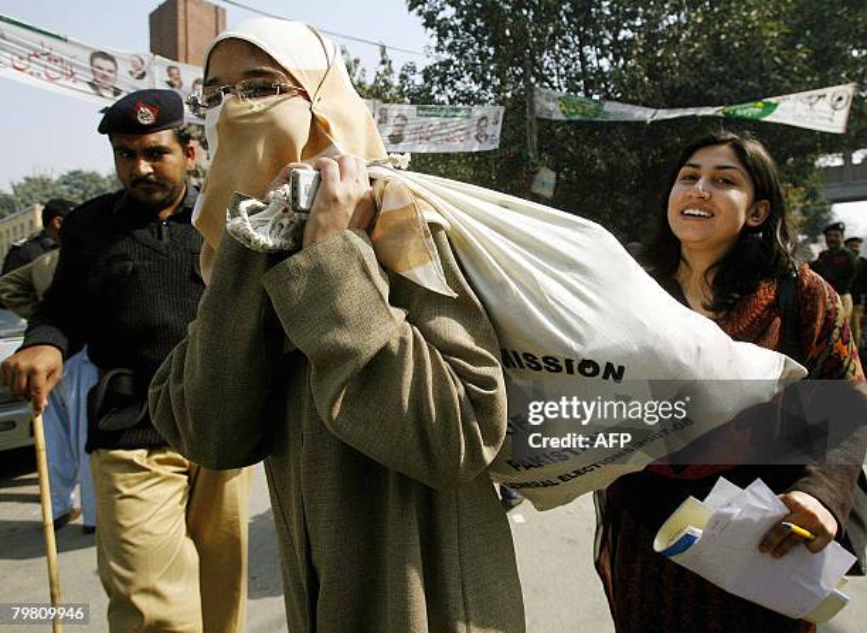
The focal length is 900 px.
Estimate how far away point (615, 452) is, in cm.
132.4
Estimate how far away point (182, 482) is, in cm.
215.4
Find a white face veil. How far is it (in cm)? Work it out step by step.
Position in the image: (282, 122)
Endpoints: (203, 272), (333, 46)
Size in the image = √((333 - 203)² + (272 - 46)²) = 261 px
Actual size ≈ 39.6 cm
Distance from the camera = focal length × actual size / size in the image = 900 × 39.6 / 261 = 136.6 cm
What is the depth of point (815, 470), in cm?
160.0
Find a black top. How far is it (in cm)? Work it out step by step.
Position in the image: (122, 295)
Endpoints: (102, 445), (133, 204)
Size in the image = √((133 - 102)² + (445 - 204)²) = 243 px
Actual size ≈ 58.0 cm
Distance from the camera = focal length × actual size / size in the image = 900 × 58.0 / 243 = 214.8 cm
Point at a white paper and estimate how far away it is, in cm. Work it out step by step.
Position in the image: (757, 567)
Endpoints: (679, 510), (829, 594)
Size in the image = √((829 - 679)² + (594 - 510)²) = 172 px
Actual size ≈ 28.9 cm
Distance from the camera = focal length × actual size / size in the image = 900 × 28.9 / 172 = 151.2 cm
